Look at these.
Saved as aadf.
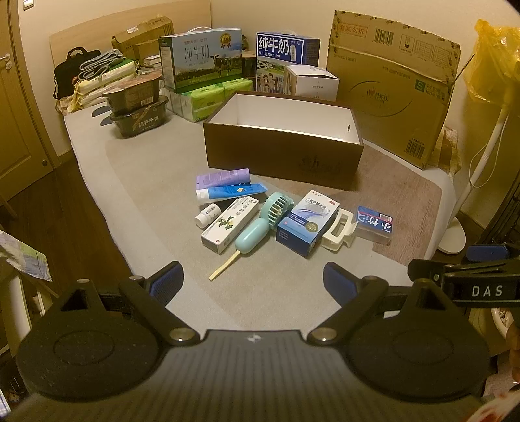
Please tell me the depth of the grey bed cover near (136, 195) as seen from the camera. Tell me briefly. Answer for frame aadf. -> Looks like 50.2 cm.
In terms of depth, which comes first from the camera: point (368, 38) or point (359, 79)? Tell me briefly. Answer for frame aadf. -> Going with point (368, 38).
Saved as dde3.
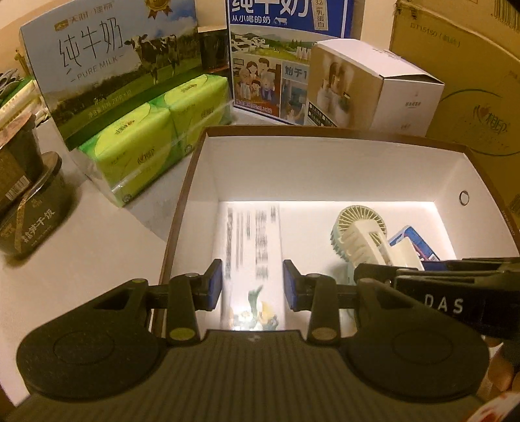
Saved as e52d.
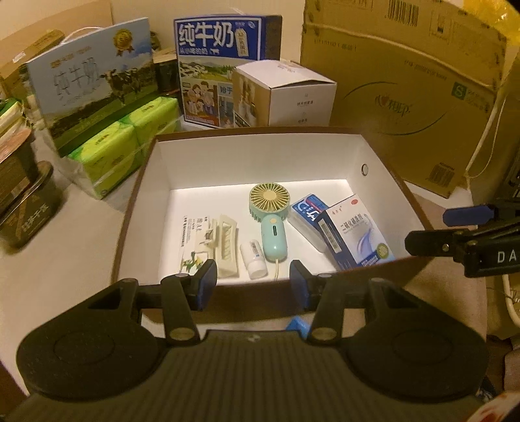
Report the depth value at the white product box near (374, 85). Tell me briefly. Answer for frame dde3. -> Its depth is about 19.4 cm.
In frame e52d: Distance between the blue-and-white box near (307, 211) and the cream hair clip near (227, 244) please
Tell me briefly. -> Around 12.5 cm.
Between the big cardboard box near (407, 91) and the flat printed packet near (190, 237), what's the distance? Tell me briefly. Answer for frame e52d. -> I get 43.9 cm.
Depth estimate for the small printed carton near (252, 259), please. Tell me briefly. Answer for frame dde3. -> Its depth is about 26.6 cm.
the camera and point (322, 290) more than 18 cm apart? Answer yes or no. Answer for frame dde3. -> no
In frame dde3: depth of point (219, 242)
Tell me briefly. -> Its depth is about 28.0 cm.
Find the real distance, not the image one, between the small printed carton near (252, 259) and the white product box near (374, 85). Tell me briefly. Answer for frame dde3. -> Roughly 22.6 cm.
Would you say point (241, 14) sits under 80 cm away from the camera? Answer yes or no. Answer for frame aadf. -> no
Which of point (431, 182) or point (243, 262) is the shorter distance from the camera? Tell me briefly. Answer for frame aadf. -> Point (243, 262).
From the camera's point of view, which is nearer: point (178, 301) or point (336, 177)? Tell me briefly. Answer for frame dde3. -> Point (178, 301), by the look of it.
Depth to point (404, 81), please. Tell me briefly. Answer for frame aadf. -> About 50.5 cm.
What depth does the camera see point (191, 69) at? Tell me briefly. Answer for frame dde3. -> Close to 36.4 cm.
